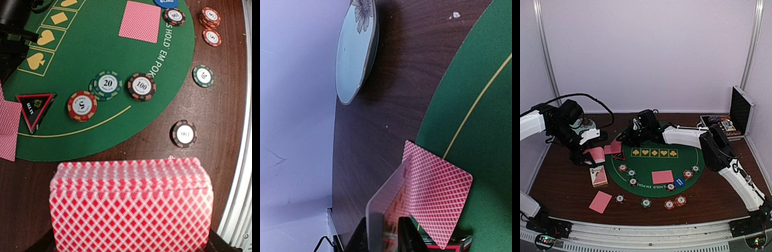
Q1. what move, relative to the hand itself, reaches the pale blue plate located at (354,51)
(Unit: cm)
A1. left by 5.4 centimetres; up by 9.0 centimetres; forward by 27.8 centimetres

